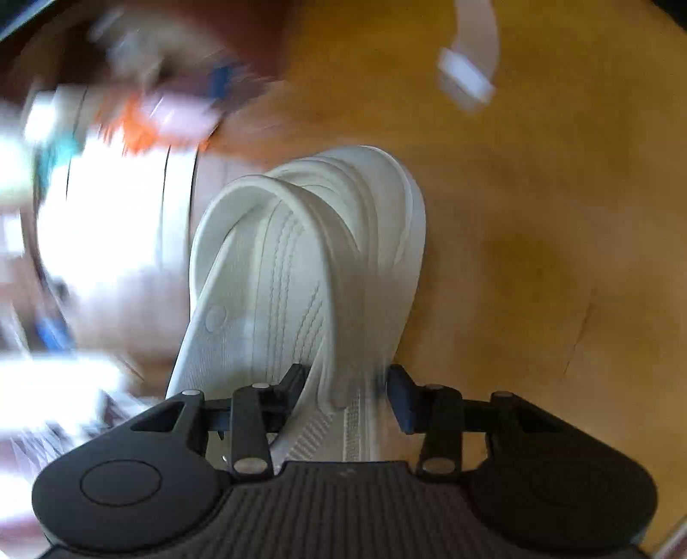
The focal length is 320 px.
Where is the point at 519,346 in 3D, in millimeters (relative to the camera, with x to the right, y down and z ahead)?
(119, 33, 196)

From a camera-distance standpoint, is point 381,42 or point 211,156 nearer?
point 381,42

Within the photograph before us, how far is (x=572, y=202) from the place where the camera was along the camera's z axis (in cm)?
16.1

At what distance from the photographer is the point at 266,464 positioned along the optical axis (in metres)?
0.058

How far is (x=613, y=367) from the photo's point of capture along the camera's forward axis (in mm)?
139

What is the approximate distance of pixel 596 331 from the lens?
0.150 metres

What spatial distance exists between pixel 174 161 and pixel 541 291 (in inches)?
53.61

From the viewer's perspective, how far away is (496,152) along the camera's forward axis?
20.3 centimetres

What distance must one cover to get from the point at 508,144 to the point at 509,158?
0.43 inches

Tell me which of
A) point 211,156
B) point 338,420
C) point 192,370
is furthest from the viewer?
point 211,156

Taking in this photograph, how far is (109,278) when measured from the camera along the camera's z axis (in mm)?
1146

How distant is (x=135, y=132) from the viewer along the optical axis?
837 millimetres

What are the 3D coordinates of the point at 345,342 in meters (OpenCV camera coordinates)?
(0.000, 0.015, 0.111)

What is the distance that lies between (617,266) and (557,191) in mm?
62

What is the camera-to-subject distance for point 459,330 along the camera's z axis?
240 mm

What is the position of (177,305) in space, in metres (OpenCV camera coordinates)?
(-0.779, 0.036, 1.370)

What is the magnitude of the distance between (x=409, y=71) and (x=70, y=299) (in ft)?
5.050

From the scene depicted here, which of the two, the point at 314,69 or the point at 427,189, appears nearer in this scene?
the point at 427,189

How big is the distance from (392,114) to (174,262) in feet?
4.198

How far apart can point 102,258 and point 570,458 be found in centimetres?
152.3

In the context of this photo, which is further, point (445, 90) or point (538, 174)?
point (445, 90)

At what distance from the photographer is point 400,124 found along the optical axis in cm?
28.0

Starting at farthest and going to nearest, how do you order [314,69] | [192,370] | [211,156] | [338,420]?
1. [211,156]
2. [314,69]
3. [192,370]
4. [338,420]
